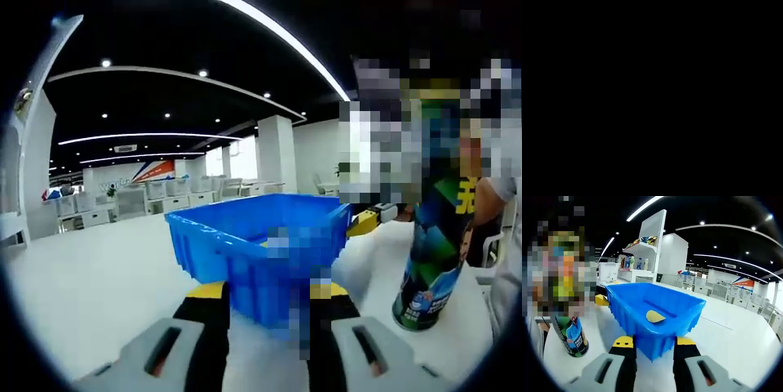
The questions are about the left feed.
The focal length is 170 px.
Q: Quick one: depth of pixel column 213, row 91, in m? A rough figure will do.
A: 3.0
Q: which one closer to camera, pixel column 122, row 179 or pixel column 273, row 176?
A: pixel column 273, row 176
Q: which one closer to camera, pixel column 262, row 131 or pixel column 170, row 307?
A: pixel column 170, row 307
Q: closest to cam between pixel column 128, row 163 and pixel column 196, row 70?
A: pixel column 196, row 70
Q: Judging from the image, how far is pixel column 196, row 70 from pixel column 170, row 307, in m? A rough figure will do.
A: 3.2
